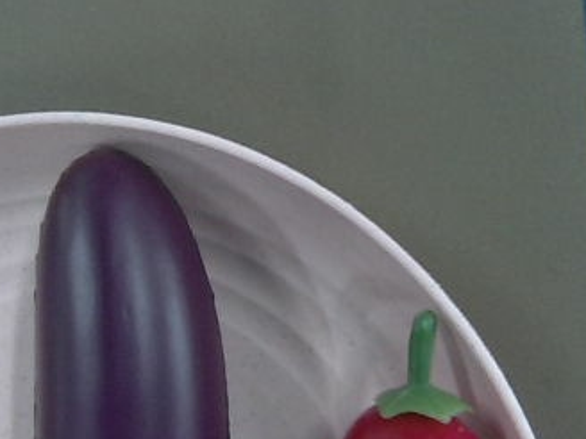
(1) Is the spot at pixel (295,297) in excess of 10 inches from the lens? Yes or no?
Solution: No.
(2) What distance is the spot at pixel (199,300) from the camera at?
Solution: The camera is 7.2 inches from the spot at pixel (199,300).
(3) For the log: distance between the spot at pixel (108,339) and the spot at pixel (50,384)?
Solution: approx 0.7 inches
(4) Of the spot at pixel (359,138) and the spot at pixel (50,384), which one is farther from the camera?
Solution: That's the spot at pixel (359,138).
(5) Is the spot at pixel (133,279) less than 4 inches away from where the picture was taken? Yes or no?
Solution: No.
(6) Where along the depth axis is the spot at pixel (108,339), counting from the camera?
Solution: The depth is 6.8 inches.
